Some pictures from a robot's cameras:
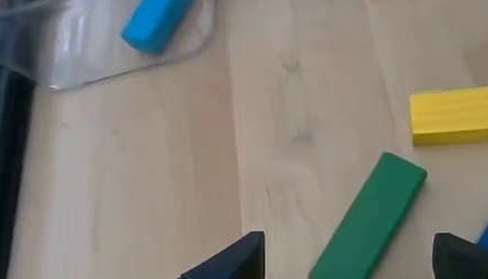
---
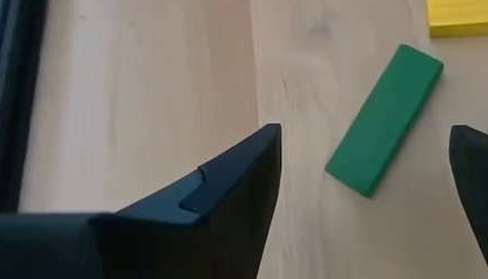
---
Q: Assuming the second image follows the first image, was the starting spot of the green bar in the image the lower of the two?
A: yes
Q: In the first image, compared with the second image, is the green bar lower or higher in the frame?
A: lower
